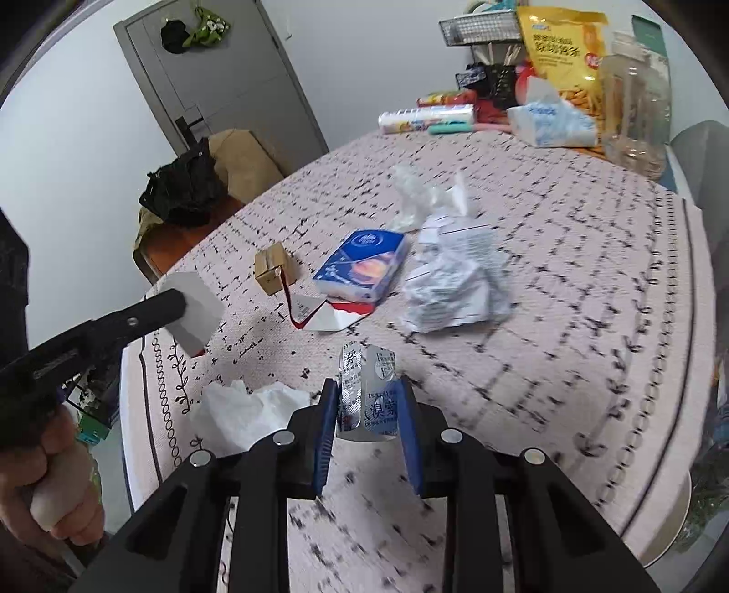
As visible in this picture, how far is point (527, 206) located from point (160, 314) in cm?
31.9

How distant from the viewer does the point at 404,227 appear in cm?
25.8

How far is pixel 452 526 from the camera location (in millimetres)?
47

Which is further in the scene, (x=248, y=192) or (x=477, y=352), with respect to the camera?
(x=248, y=192)

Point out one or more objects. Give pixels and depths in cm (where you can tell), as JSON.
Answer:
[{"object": "clear jar", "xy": [636, 101]}, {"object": "yellow snack bag", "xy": [563, 50]}, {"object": "silvery blister pack", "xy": [369, 397], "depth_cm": 11.1}]

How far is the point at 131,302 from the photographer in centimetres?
127.7

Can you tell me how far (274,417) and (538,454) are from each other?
5.17 inches

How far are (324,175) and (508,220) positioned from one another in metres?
0.333

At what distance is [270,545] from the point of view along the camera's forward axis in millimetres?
40

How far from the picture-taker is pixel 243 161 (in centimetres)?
62.0

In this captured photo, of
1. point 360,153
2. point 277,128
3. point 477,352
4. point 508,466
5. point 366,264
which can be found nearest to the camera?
point 508,466

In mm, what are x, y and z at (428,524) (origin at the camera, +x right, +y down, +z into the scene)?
(32, 107, 109)

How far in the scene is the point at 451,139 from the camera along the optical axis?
1.296 feet

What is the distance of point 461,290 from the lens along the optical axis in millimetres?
139

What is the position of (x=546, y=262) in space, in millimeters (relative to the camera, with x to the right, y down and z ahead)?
(144, -40, 185)

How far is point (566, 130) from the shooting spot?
0.900 ft

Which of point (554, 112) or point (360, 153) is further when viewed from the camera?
point (360, 153)

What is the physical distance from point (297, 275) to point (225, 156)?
623 mm
